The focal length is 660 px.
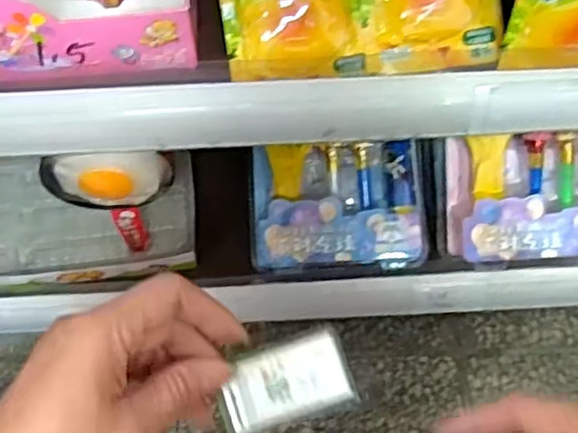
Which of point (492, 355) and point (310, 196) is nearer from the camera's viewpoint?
point (310, 196)

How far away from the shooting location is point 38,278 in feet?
1.814

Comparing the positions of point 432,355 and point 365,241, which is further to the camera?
point 432,355

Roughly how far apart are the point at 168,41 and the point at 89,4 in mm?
44

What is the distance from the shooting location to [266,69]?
0.356 metres

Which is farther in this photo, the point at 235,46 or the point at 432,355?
the point at 432,355

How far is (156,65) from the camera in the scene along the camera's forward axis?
353 millimetres

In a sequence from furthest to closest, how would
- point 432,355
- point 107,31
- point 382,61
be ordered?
point 432,355
point 382,61
point 107,31

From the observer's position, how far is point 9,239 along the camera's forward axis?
1.911 feet

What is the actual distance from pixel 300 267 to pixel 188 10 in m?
0.268

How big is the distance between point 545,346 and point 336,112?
0.407 metres

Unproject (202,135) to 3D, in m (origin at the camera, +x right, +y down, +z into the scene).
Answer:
(-0.051, -0.048, 0.384)

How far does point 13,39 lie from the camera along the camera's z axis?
321 mm

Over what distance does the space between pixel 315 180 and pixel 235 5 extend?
0.792 ft

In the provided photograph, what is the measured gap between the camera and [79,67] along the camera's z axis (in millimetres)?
346

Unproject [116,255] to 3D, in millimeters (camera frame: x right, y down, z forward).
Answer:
(-146, 32, 563)

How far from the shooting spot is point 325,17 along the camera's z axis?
1.130 feet

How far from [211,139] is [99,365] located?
0.156m

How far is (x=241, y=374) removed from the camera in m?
0.332

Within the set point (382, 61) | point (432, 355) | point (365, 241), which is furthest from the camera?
point (432, 355)

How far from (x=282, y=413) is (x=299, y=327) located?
1.087 feet

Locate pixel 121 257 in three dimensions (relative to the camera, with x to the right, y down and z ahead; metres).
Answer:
(-0.142, 0.033, 0.563)

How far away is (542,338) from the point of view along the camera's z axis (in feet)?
2.187
